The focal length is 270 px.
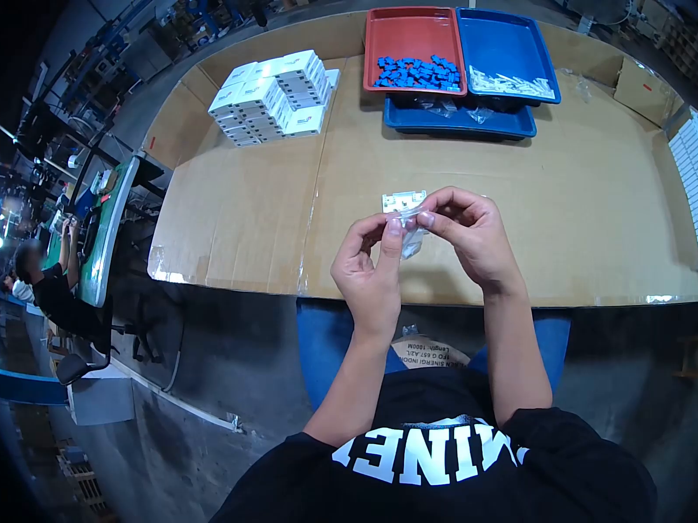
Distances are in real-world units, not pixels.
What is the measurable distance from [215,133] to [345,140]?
0.481 m

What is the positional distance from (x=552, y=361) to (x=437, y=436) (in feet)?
1.092

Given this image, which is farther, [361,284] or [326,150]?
[326,150]

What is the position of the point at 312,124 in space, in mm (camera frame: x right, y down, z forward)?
(-101, -349, 621)

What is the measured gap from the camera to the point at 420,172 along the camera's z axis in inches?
20.83

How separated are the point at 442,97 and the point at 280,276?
56.6 cm

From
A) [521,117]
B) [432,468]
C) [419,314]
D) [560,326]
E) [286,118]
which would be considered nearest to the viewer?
[432,468]

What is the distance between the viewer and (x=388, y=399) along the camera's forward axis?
1.372 feet

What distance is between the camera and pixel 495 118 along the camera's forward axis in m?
0.510

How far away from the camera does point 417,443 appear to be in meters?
0.278

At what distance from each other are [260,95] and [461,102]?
1.585 feet

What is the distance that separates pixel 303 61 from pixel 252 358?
133.1cm

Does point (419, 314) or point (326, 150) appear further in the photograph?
point (419, 314)

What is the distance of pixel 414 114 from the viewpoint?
1.844ft

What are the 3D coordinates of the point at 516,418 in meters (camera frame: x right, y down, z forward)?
(0.243, 0.236, 0.291)

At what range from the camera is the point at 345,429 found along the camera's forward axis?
31.6 cm

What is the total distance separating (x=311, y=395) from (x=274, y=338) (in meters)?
0.808

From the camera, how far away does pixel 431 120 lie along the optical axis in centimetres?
54.1

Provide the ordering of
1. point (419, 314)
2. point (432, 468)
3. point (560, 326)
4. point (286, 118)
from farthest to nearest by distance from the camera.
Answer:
point (419, 314) > point (286, 118) > point (560, 326) > point (432, 468)

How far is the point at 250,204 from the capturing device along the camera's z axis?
629 mm

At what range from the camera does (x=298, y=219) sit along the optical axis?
0.577 meters

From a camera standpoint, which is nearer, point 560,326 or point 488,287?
point 488,287

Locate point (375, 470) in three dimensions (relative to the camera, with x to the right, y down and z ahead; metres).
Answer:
(0.024, 0.245, 0.244)
